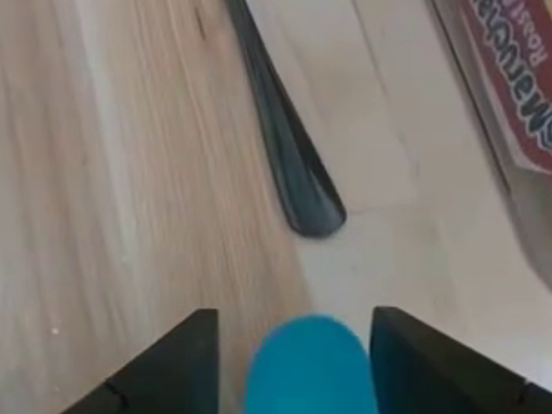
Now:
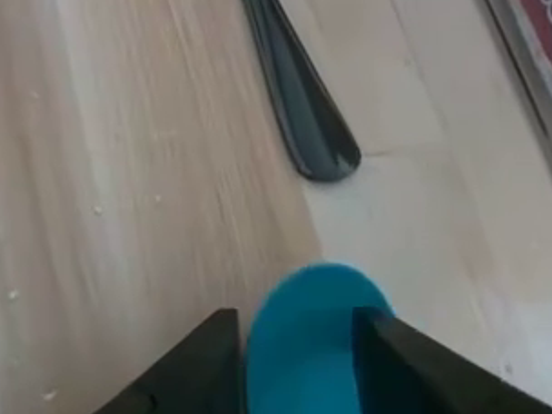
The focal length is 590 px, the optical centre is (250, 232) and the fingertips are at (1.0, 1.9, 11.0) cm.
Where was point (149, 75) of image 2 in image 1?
[169, 144]
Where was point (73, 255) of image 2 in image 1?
[104, 298]
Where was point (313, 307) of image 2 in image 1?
[305, 351]
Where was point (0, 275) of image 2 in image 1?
[45, 313]
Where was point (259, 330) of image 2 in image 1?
[258, 367]
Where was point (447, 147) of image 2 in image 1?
[423, 207]
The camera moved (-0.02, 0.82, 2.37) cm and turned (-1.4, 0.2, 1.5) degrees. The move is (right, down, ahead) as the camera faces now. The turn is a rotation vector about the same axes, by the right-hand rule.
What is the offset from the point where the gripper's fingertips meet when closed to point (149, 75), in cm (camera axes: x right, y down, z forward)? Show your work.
Same point in image 1: (169, 144)
Lens distortion: small
Corrected for the turn = (169, 144) rotated by (1.4, -0.2, -1.5) degrees = (164, 131)
Parallax in y = 131 − 75 = 56 px
Pixels from centre = 131 − 232 = -101 px
Depth = (focal length × move down − pixels from centre × move ahead) / parallax = (590 × 0.82 − (-101) × 2.37) / 56 = (483.8 − (-239.37)) / 56 = 723.17 / 56 = 12.9 cm
Right of the camera = (x − centre x) × depth / focal length = (149 − 250) × 12.9 / 590 = -2.2 cm
Down from the camera = (y − centre y) × depth / focal length = (75 − 232) × 12.9 / 590 = -3.4 cm
Offset = (right, down, depth) − fingertips = (-2.2, -3.4, 12.9) − (1.0, 1.9, 11.0) = (-3.2, -5.3, 1.9) cm
Would the fingertips close on that exact spot? no
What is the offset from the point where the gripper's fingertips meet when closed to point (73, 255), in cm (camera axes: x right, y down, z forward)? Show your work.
Same point in image 1: (104, 298)
Lens distortion: small
Corrected for the turn = (104, 298) rotated by (1.4, -0.2, -1.5) degrees = (104, 287)
Parallax in y = 287 − 255 = 32 px
Pixels from centre = 287 − 232 = 55 px
Depth = (focal length × move down − pixels from centre × move ahead) / parallax = (590 × 0.82 − 55 × 2.37) / 32 = (483.8 − 130.35) / 32 = 353.45 / 32 = 11.0 cm
Right of the camera = (x − centre x) × depth / focal length = (73 − 250) × 11.0 / 590 = -3.3 cm
Down from the camera = (y − centre y) × depth / focal length = (255 − 232) × 11.0 / 590 = 0.4 cm
Offset = (right, down, depth) − fingertips = (-3.3, 0.4, 11.0) − (1.0, 1.9, 11.0) = (-4.3, -1.5, 0.0) cm
Would the fingertips close on that exact spot? maybe
